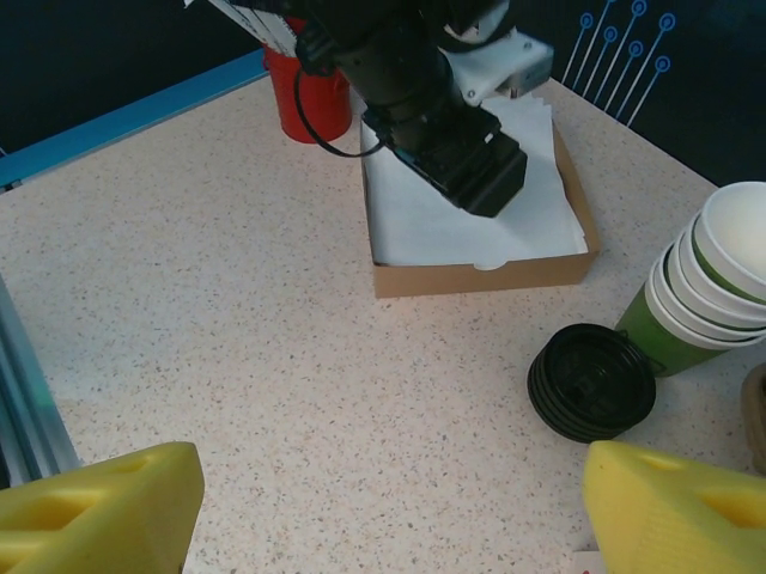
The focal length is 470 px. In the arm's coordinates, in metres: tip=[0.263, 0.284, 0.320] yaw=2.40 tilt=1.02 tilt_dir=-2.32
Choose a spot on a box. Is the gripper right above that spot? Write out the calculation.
Box: at (439, 280)
Going straight down, the gripper lands at: (384, 555)
Offset right in the image ≈ 0.052 m
Offset up in the image ≈ 0.226 m
Image right, in the arm's axes = (cos(yaw), sin(yaw)) = (cos(2.40), sin(2.40)) = (-0.737, 0.675)
Image up, in the arm's axes = (-sin(yaw), cos(yaw)) = (-0.675, -0.737)
Move = offset right × image right + offset up × image up = 0.052 × (-0.737, 0.675) + 0.226 × (-0.675, -0.737) = (-0.191, -0.131) m
New position = tip + move = (0.263, 0.284) + (-0.191, -0.131) = (0.072, 0.153) m
Length of the move = √((-0.191)² + (-0.131)²) = 0.232 m
Lined up (within 0.02 m)? 0.232 ≥ 0.02, so no
